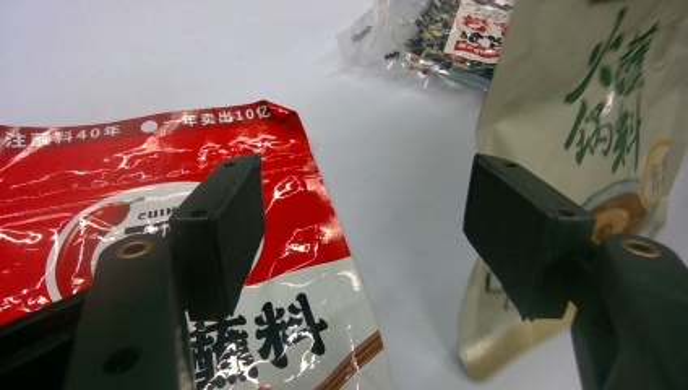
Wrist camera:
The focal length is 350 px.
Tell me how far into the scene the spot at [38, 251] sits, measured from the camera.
around 142 mm
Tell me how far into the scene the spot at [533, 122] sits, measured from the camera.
around 111 mm
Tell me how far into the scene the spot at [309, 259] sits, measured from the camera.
around 158 mm
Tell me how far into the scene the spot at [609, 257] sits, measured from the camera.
around 65 mm
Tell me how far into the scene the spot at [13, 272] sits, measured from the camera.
around 136 mm
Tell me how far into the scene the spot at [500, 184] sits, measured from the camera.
around 86 mm
